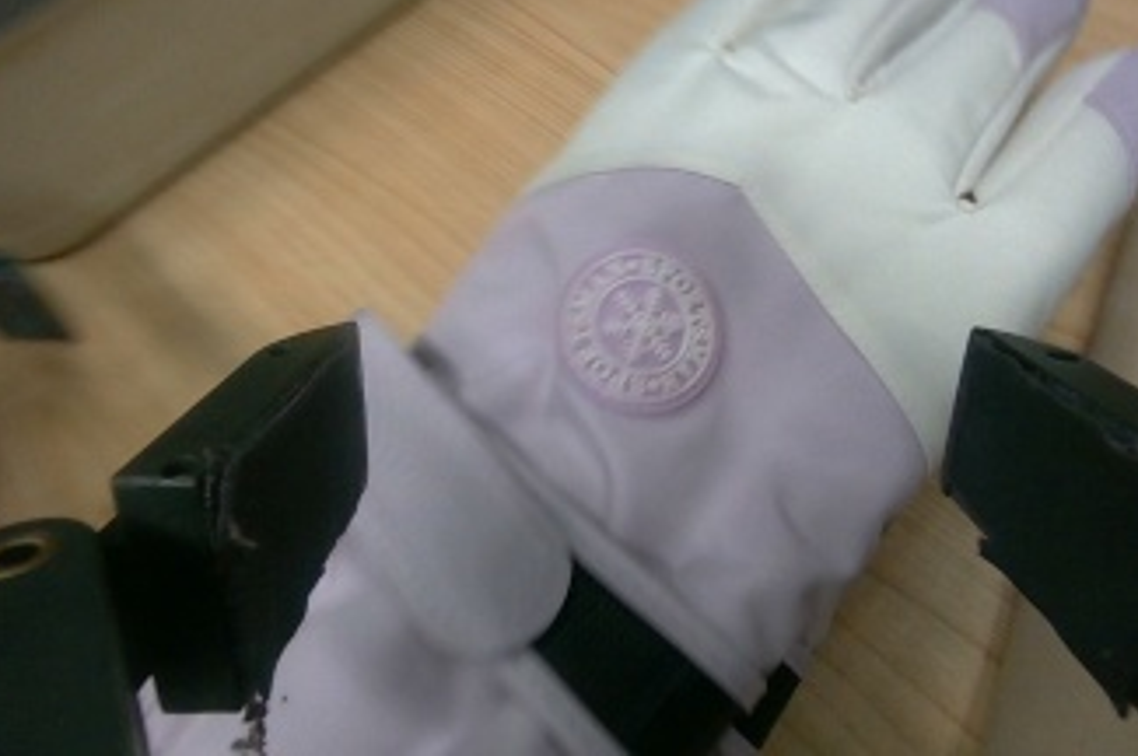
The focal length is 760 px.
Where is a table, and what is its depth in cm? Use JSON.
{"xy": [369, 180], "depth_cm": 26.4}
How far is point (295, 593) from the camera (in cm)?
7.6
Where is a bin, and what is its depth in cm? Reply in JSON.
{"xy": [194, 36], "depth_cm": 25.4}
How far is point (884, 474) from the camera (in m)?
0.12
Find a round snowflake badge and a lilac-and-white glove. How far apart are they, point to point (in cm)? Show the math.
Round snowflake badge: pixel (639, 334), depth ≈ 12.9 cm
Lilac-and-white glove: pixel (751, 267), depth ≈ 13.3 cm
Difference in the image plane ≈ 2.3 cm
Depth difference = 13.3 - 12.9 = 0.4 cm
Straight-line distance = √(difference in the image plane² + depth difference²) = √(2.3² + 0.4²) = 2.3 cm
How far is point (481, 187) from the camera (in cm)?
25.2
